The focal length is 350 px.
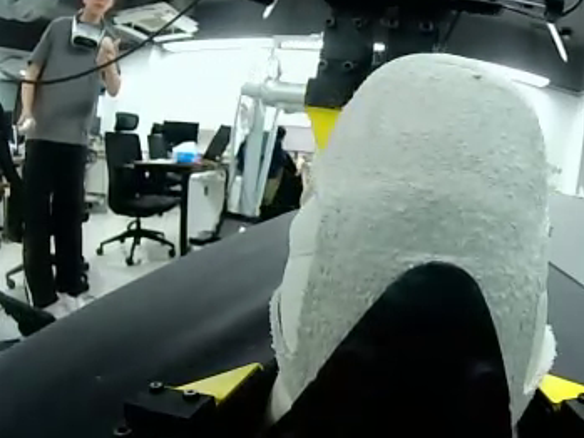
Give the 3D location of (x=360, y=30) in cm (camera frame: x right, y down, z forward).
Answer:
(2.4, -8.1, 13.5)

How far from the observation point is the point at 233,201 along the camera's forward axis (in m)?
2.246

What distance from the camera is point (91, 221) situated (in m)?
3.782

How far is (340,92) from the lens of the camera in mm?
140

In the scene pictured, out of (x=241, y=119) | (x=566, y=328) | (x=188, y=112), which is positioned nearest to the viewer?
(x=566, y=328)

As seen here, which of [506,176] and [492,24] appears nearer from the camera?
[506,176]

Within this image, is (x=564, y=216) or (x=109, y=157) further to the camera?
(x=109, y=157)

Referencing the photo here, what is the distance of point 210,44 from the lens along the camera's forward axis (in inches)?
193.77

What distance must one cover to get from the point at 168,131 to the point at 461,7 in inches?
204.85

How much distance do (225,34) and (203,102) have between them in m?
1.076

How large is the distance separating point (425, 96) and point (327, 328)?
5.6 cm

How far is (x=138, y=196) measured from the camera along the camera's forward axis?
2731 millimetres

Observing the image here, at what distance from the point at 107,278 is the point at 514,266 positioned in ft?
8.329

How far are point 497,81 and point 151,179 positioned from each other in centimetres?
292.2

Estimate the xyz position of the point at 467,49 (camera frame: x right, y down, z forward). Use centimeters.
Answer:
(217.6, -236.0, 393.9)

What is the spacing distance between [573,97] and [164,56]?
624.9cm

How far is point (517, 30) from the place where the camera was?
365.7cm

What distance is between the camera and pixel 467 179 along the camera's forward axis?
0.216 feet

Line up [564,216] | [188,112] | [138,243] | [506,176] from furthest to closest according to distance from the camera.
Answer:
[188,112], [138,243], [564,216], [506,176]

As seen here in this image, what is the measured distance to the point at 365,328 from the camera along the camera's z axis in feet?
0.212

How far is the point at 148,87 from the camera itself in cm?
520.2

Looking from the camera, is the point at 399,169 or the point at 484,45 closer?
the point at 399,169

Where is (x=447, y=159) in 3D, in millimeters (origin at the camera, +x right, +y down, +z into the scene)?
(32, -13, 68)
